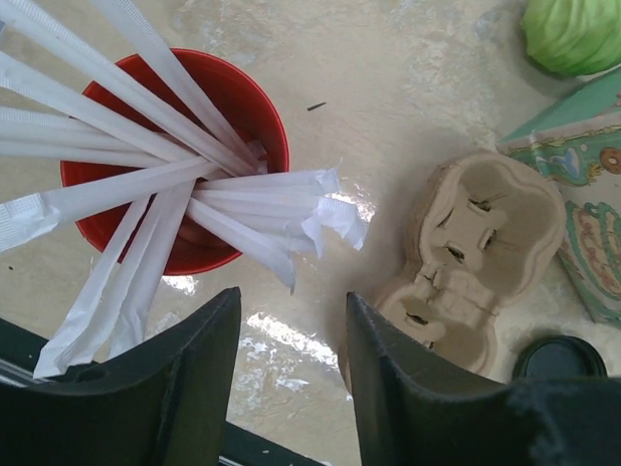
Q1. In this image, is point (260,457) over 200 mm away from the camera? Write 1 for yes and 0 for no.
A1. 1

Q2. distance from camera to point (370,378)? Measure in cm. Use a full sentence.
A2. Seen from the camera, point (370,378) lies at a depth of 9.4 cm.

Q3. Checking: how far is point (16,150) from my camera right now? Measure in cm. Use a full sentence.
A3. In camera coordinates, point (16,150) has a depth of 14.8 cm.

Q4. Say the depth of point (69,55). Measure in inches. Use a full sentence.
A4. Relative to the camera, point (69,55) sits at a depth of 5.8 in.

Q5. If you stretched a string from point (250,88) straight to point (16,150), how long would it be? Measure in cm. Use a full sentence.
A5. In the real scene, point (250,88) and point (16,150) are separated by 10.1 cm, point to point.

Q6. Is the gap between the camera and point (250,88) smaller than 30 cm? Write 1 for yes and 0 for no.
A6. 1

